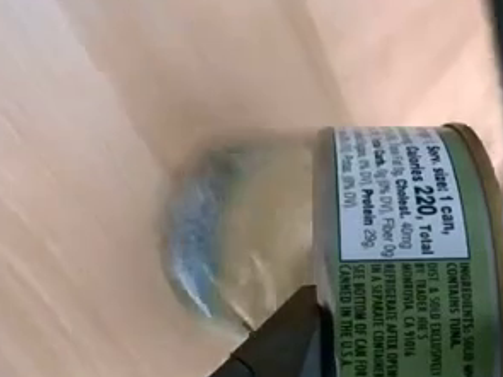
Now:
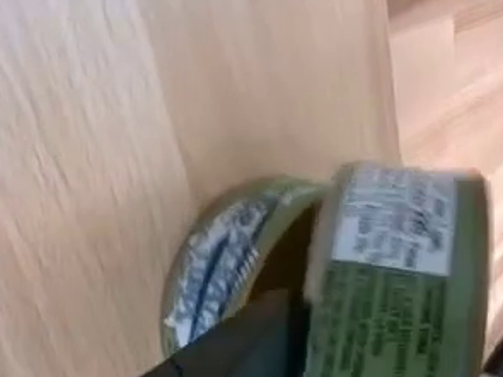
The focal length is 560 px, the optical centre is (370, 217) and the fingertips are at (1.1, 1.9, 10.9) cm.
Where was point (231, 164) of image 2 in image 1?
[184, 132]
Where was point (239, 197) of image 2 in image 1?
[198, 158]
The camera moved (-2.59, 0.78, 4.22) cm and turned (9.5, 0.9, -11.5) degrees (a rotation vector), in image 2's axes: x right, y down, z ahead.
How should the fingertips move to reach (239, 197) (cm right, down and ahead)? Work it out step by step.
In image 1: (198, 158)
Lens distortion: small
Corrected for the turn = (198, 158) rotated by (-9.5, -0.9, 11.5) degrees = (196, 217)
Disparity in x = 196 - 239 = -43 px
Pixels from centre = 196 - 370 = -174 px
Depth = (focal length * move right - pixels from centre * move ahead) / disparity = (560 * (-2.59) - (-174) * 4.22) / (-43) = (-1450.4 - (-734.28)) / (-43) = -716.12 / (-43) = 16.7 cm
Right of the camera = (x - centre x) * depth / focal length = (239 - 370) * 16.7 / 560 = -3.9 cm
Down from the camera = (y - centre y) * depth / focal length = (197 - 217) * 16.7 / 560 = -0.6 cm
From the fingertips = (right, down, depth) - fingertips = (-3.9, -0.6, 16.7) - (1.1, 1.9, 10.9) = (-5.0, -2.5, 5.8) cm
Between the fingers? no
